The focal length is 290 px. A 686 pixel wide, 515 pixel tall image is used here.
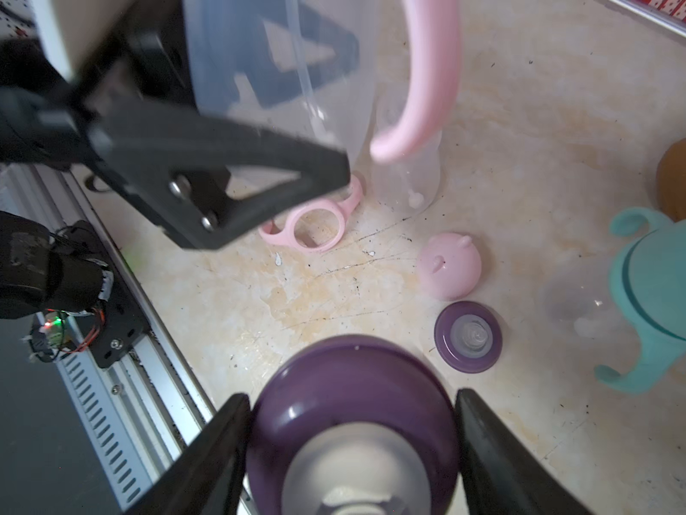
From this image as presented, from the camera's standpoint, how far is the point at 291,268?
1.187 feet

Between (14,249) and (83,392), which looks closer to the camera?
(14,249)

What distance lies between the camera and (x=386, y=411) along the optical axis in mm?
76

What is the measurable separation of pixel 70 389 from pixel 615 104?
75.2 centimetres

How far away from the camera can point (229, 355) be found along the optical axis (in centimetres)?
34.7

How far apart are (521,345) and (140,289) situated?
0.469m

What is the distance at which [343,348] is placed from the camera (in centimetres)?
8.5

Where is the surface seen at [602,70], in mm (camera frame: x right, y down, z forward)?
(337, -226, 361)

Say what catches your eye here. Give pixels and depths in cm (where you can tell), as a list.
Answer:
- purple teat collar (335,379): 7.9 cm
- loose pink handle ring (314,222)
- teal-topped bottle (683,284): 15.3 cm

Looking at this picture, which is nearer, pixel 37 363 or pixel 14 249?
pixel 14 249

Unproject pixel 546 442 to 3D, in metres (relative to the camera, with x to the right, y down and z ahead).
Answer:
(0.197, 0.166, 0.276)

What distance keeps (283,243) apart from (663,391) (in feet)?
1.336

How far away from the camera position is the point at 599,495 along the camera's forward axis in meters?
0.260

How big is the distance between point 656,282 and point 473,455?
7.18 inches

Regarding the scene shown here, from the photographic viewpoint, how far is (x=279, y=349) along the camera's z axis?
0.339 m

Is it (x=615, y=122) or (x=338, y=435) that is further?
(x=615, y=122)

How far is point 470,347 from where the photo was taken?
0.921ft

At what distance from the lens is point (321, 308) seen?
343 mm
